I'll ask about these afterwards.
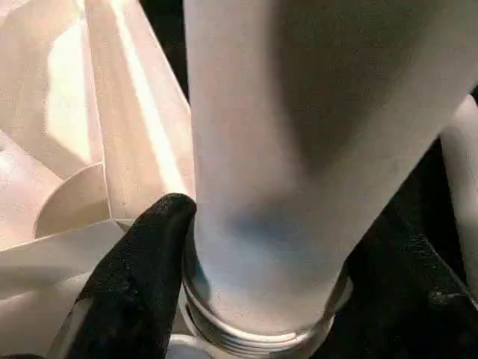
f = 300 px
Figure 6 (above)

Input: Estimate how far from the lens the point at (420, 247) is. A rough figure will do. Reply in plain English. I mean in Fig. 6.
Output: The depth is 3 inches.
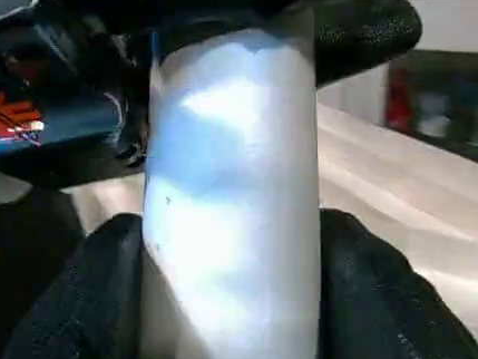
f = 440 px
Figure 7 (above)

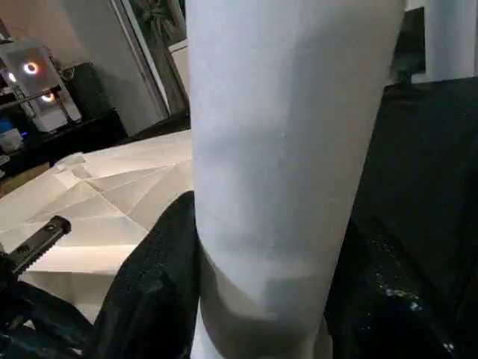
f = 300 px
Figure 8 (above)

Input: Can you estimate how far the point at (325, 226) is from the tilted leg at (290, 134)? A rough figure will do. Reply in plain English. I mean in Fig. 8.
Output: Approximately 1 inch.
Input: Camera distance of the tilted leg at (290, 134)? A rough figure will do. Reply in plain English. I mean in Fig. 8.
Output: Roughly 2 inches from the viewpoint.
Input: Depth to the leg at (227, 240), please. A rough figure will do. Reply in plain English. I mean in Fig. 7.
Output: Roughly 3 inches from the viewpoint.
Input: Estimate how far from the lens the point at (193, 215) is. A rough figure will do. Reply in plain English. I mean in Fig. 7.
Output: 3 inches.
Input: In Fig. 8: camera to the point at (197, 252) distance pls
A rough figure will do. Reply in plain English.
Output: It's about 3 inches away.
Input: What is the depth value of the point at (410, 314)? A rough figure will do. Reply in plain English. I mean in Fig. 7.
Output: 3 inches, roughly.
